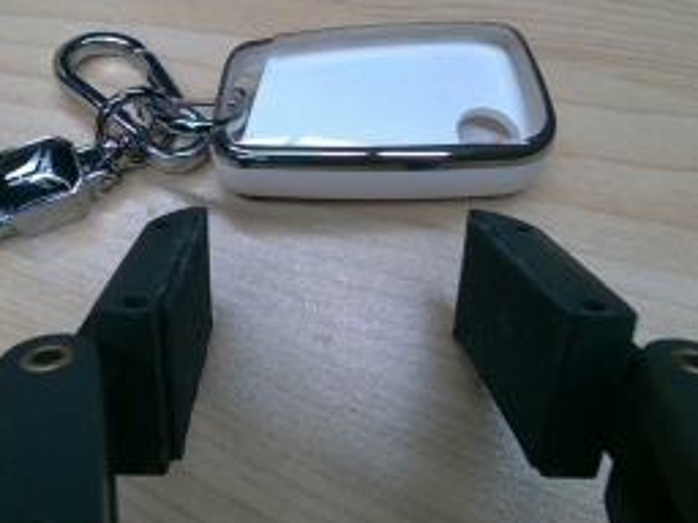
Of point (683, 219) and point (426, 401), the one farther from the camera is point (683, 219).
From the lens, point (552, 363) is about 0.074 m away.
In the comparison between point (205, 279) and point (124, 14), the closer to the camera is point (205, 279).
In this image, the depth of point (467, 121) is roughly 0.121 m.
Point (134, 213) is at a depth of 0.117 m.
